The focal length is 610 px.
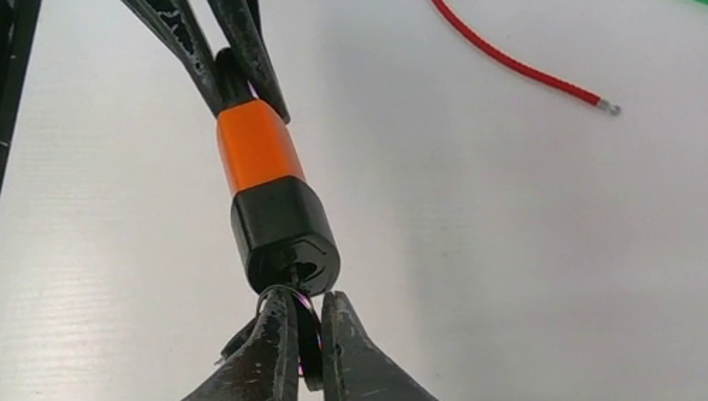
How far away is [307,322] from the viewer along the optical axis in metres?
0.14

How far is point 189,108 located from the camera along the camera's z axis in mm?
343

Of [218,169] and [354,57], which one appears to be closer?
[218,169]

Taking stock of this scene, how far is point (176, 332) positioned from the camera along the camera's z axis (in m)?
0.28

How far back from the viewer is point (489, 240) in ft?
1.04

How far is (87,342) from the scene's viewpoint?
0.28 meters

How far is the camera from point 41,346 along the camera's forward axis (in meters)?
0.27

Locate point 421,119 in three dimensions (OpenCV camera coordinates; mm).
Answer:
(37, -45, 351)

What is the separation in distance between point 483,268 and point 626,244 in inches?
3.05

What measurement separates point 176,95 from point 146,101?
1.7 cm

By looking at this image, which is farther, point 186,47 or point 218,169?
point 218,169

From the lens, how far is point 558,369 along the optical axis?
286 millimetres

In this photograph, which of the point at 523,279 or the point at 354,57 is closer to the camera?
the point at 523,279

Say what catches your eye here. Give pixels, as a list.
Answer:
- key (310, 342)

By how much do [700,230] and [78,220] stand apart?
12.73 inches

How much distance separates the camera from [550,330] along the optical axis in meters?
0.29

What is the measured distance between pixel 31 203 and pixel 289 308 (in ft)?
0.78

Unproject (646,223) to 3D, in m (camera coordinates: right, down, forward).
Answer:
(0.153, 0.012, 0.329)
